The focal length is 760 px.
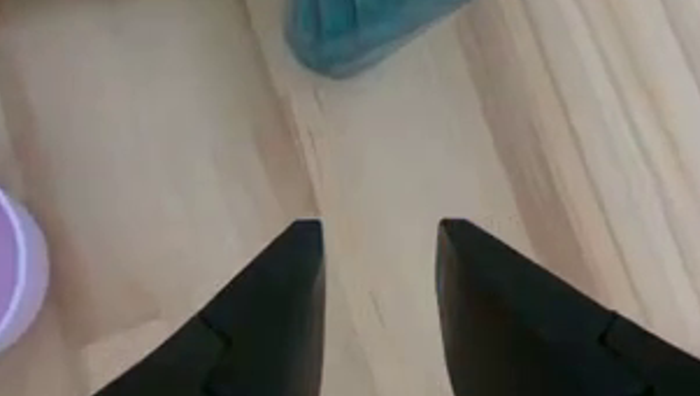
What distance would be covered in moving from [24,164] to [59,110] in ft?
0.10

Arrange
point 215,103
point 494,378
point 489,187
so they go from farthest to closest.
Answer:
point 489,187, point 215,103, point 494,378

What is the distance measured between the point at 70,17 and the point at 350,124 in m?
0.16

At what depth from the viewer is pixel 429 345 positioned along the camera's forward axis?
0.41 m

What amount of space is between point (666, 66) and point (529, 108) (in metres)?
0.10

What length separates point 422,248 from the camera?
1.374 ft

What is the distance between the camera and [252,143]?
1.323 feet

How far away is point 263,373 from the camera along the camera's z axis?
65 millimetres

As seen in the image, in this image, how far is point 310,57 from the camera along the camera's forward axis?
1.303 ft

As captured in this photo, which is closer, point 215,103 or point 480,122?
point 215,103

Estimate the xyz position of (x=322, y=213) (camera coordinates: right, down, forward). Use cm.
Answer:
(-1.5, 0.7, 40.8)

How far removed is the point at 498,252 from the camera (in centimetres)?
9.6

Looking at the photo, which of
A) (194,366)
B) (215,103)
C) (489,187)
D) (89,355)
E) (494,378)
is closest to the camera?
(194,366)

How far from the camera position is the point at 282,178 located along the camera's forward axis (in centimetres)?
40.5

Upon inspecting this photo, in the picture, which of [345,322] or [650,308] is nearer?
[345,322]

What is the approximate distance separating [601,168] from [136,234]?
0.27 metres

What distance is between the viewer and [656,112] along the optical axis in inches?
18.33

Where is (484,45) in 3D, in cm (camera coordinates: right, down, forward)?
(7.9, -9.0, 44.4)

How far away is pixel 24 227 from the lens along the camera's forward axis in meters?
0.30

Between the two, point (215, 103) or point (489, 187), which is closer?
point (215, 103)

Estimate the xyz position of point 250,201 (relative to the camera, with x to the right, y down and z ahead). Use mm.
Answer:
(-53, 1, 399)

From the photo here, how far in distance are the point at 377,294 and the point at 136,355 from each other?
0.416 ft

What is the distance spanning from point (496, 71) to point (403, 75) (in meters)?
0.06
